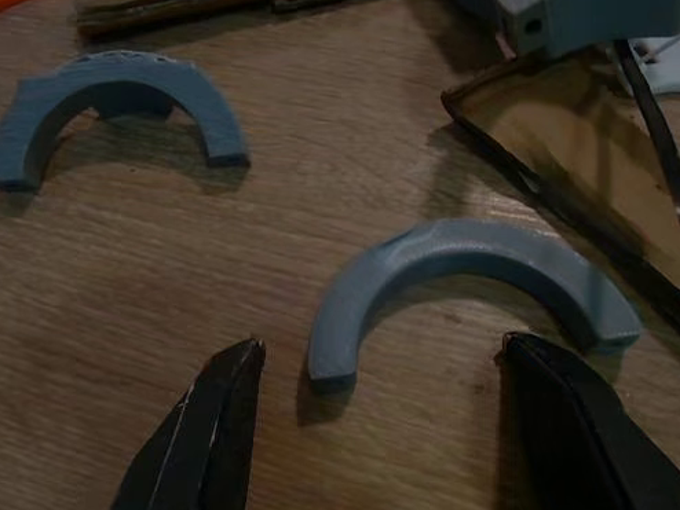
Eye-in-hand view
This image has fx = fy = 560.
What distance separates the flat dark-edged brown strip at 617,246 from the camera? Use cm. ~12.3 cm
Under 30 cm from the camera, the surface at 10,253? yes
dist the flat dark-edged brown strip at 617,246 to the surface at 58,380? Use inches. ~4.8 in
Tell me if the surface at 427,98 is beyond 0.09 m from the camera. yes
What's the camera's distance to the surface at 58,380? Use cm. ~11.4 cm
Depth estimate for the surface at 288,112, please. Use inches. ~6.3 in
